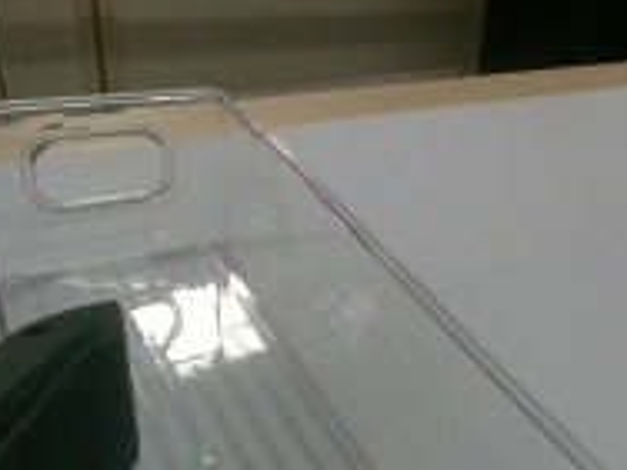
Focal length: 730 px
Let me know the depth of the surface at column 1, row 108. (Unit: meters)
around 0.273m
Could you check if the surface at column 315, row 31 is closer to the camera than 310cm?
yes
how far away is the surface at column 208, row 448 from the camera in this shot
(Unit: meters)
around 0.234m
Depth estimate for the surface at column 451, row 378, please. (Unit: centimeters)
around 17.9cm
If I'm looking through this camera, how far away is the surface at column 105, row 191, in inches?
around 12.3in
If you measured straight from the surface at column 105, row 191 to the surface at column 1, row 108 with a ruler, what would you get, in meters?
around 0.054m
